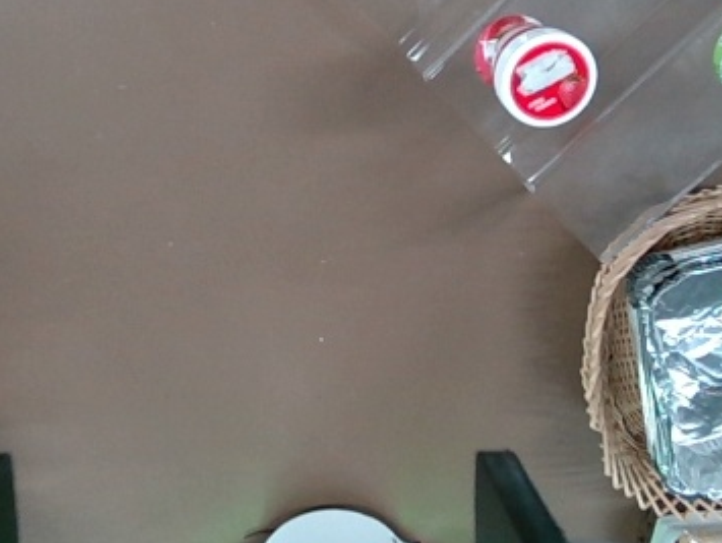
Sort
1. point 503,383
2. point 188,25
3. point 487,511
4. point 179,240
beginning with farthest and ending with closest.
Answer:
point 503,383, point 179,240, point 188,25, point 487,511

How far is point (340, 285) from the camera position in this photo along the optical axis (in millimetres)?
690

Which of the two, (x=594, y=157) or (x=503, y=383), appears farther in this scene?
(x=503, y=383)

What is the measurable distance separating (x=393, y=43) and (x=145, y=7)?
0.189 m

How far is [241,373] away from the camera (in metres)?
0.723

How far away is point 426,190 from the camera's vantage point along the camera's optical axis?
0.657m

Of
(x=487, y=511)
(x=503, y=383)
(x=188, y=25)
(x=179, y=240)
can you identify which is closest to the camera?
(x=487, y=511)

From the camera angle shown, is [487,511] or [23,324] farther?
[23,324]

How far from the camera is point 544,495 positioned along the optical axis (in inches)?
31.81

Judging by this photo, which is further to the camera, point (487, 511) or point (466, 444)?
point (466, 444)

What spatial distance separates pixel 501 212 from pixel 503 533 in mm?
558

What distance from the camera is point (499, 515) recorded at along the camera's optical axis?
0.419 feet

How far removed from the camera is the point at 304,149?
63.3 centimetres

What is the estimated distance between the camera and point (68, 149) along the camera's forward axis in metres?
0.619

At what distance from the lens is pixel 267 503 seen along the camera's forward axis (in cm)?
78.9

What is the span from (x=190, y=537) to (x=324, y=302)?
285mm

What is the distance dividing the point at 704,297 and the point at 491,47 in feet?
0.968

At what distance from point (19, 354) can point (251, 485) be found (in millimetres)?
245

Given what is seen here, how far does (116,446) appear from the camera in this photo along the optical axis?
2.456 ft

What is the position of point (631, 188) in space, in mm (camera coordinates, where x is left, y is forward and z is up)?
(-195, 597, 61)

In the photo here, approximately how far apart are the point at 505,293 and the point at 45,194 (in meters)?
0.393

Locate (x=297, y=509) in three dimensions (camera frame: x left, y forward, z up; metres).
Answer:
(0.061, 0.794, -0.224)

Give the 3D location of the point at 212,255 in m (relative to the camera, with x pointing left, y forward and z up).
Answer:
(0.124, 0.669, 0.014)
